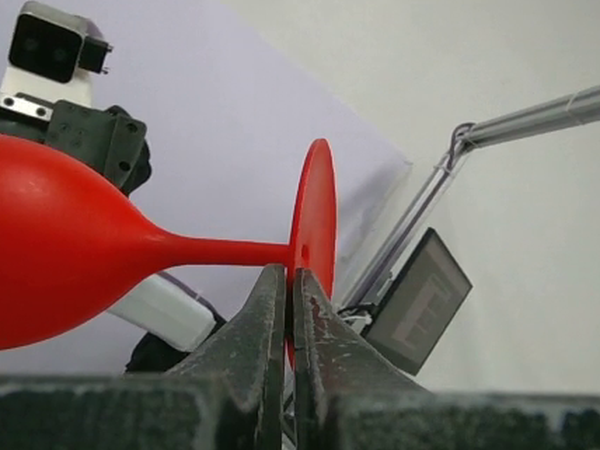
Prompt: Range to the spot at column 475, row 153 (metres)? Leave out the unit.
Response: 1.167

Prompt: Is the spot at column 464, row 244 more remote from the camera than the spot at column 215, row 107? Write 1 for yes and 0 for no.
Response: 1

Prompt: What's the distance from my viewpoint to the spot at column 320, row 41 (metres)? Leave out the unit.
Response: 1.046

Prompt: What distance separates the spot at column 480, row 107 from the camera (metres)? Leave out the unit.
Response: 1.159

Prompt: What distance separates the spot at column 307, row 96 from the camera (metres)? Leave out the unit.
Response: 1.033

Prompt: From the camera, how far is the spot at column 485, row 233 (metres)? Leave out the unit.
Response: 1.178

